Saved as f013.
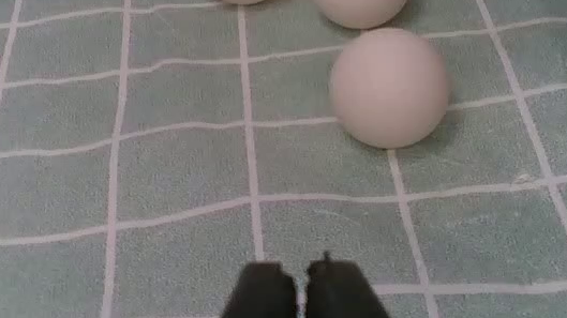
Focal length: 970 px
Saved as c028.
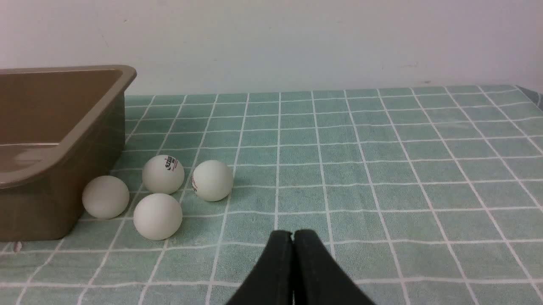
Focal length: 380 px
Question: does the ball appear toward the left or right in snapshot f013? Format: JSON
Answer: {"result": "right"}

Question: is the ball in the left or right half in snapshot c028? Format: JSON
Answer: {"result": "left"}

